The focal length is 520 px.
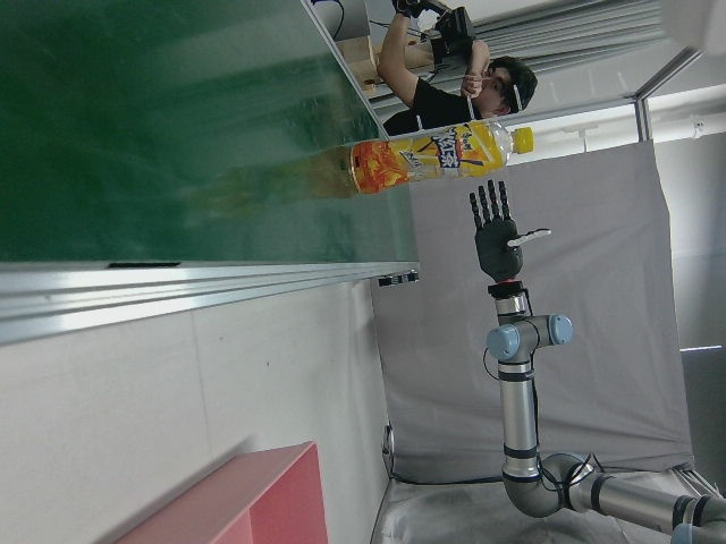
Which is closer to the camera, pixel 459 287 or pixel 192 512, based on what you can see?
pixel 192 512

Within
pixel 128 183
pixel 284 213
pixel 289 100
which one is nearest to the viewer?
pixel 128 183

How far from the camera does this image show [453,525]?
139.8 cm

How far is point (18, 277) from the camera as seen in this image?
138 mm

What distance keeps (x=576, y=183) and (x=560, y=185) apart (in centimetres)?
4.7

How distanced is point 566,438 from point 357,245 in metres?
1.336

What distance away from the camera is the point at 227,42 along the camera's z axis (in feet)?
0.968

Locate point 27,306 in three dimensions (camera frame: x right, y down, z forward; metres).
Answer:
(-0.091, 0.010, 0.141)

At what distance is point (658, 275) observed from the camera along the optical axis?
1588 mm

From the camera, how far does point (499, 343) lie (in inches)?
46.45

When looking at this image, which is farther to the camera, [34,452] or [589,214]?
[589,214]

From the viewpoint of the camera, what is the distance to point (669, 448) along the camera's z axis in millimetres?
1596

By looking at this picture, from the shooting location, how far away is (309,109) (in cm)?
46.5

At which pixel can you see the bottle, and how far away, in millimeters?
(437, 158), 657 millimeters

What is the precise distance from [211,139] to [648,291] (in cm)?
163.9

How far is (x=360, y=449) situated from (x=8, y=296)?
126.4cm

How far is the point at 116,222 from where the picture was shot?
17.8 cm

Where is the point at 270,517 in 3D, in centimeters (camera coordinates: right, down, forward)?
(-12.2, 31.9, 67.7)
